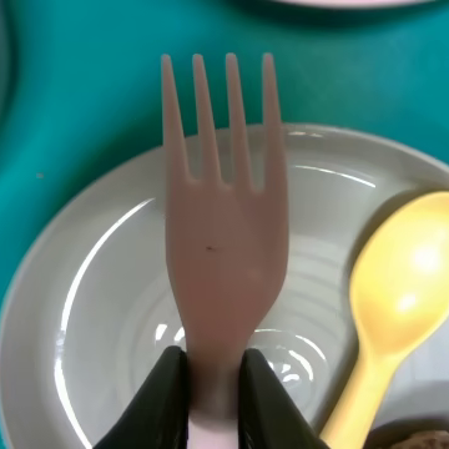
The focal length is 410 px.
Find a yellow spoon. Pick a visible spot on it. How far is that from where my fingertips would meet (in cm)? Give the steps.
Where the fingertips would meet: pixel (211, 371), depth ≈ 9.5 cm
Yellow spoon: pixel (417, 255), depth ≈ 12.7 cm
Ahead = object depth − fingertip depth = 12.7 − 9.5 = 3.2 cm
Right of the fingertips ≈ 6.5 cm
Down from the fingertips ≈ -2.5 cm
Distance = √(ahead² + right² + down²) = √(3.2² + 6.5² + (-2.5)²) = 7.7 cm
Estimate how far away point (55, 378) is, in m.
0.15
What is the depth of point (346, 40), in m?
0.12
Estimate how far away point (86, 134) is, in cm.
13.6
